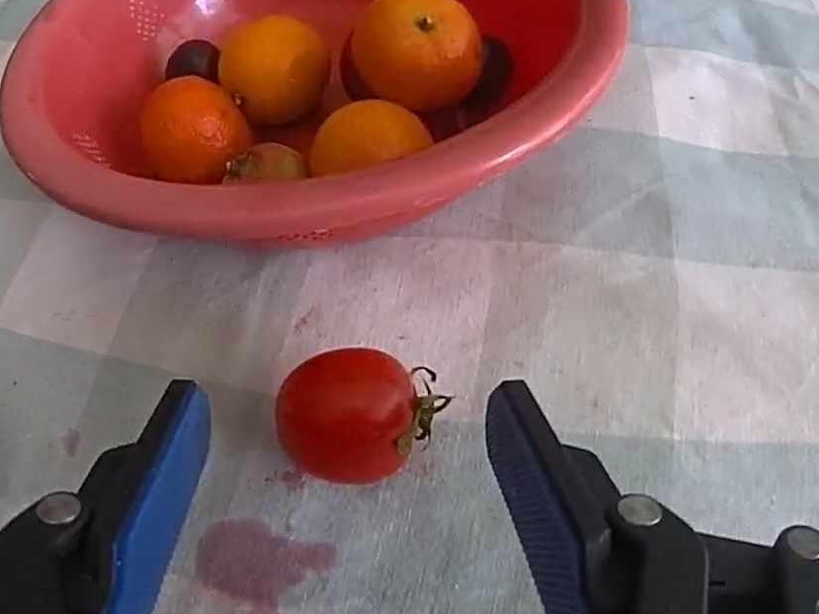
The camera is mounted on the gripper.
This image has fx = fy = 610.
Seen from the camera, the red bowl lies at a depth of 4.8 inches.
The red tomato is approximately 1.3 inches in width.
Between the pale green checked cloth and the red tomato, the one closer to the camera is the red tomato.
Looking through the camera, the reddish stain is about 5.1 inches away.
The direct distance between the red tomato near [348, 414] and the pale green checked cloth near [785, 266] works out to 5.4 inches.
